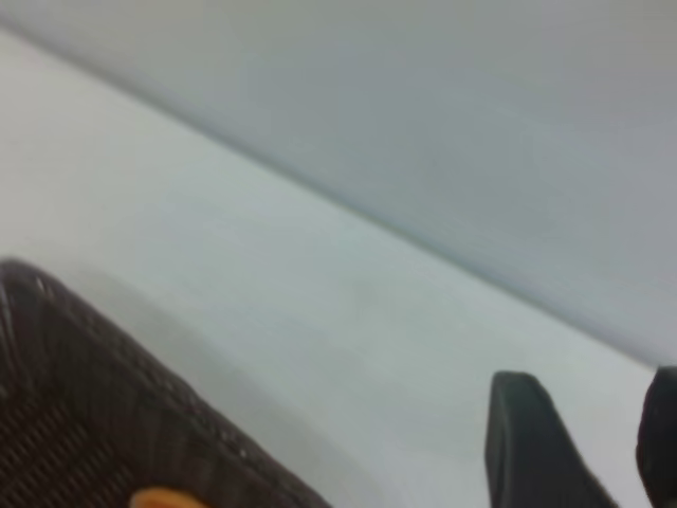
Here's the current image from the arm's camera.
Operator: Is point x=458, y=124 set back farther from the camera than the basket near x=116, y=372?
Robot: yes
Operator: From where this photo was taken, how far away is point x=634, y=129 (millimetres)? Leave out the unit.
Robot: 420
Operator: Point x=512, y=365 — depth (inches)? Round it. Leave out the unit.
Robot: 20
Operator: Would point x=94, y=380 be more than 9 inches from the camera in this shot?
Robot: yes
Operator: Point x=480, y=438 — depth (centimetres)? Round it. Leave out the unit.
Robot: 47
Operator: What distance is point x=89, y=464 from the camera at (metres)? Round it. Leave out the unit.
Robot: 0.40
